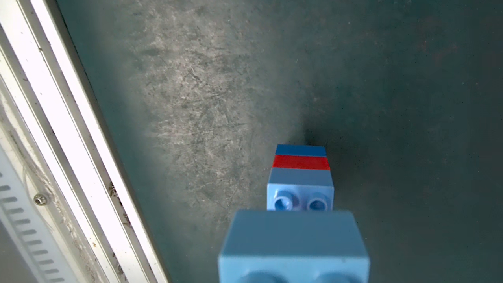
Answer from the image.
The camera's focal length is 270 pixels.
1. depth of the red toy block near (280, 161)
0.151 metres
